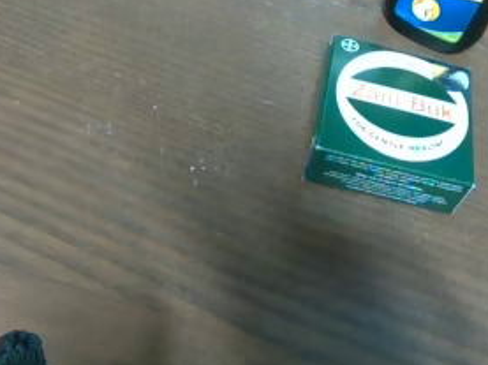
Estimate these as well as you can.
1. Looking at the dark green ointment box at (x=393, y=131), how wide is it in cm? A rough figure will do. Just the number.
6
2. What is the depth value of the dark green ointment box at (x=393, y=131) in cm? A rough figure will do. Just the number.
23
